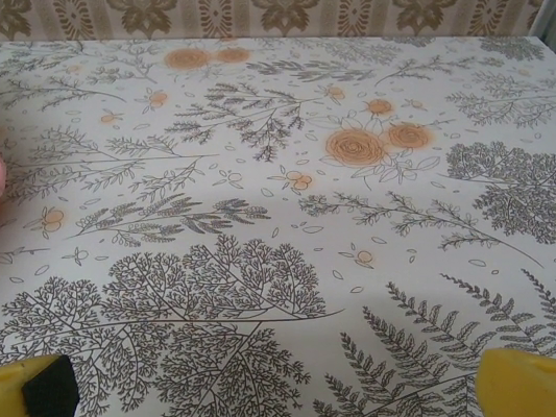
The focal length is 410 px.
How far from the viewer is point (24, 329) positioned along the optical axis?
18.1 centimetres

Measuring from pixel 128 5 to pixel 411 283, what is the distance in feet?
1.22

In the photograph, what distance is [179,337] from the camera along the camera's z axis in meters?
0.18

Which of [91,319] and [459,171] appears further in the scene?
[459,171]

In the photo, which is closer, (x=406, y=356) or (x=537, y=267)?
(x=406, y=356)

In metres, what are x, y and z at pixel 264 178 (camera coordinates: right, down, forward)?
(-0.008, -0.018, 0.254)

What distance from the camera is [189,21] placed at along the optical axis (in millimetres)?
413

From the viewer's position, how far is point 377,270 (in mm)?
208

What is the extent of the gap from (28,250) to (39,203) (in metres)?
0.04

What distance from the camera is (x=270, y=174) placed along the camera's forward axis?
0.26 meters

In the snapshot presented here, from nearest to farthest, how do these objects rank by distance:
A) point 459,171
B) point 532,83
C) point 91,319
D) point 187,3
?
point 91,319
point 459,171
point 532,83
point 187,3

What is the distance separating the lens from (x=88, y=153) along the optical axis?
0.27 metres

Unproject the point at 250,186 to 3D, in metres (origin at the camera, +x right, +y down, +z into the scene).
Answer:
(-0.017, -0.014, 0.250)

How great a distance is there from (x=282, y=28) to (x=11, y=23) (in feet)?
0.89

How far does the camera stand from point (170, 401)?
0.530 feet

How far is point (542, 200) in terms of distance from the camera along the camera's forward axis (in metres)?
0.25

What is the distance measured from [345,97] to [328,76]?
34 millimetres

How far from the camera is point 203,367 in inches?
6.76

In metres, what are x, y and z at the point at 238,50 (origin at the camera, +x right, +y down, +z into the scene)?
(-0.036, -0.144, 0.373)

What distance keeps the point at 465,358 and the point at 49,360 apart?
16.4 centimetres

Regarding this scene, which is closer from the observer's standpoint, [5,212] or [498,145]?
[5,212]

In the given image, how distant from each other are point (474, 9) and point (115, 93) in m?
0.36

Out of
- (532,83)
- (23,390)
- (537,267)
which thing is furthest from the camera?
(532,83)
